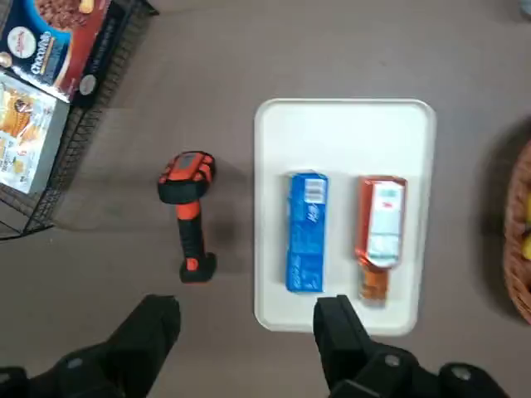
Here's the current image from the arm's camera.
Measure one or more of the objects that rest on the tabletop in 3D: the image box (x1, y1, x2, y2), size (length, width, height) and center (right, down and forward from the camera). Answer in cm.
orange black power drill: [158, 152, 217, 284]; [18.6, 6.5, 9.4]; [-10.8, 2.5, 47.9] cm

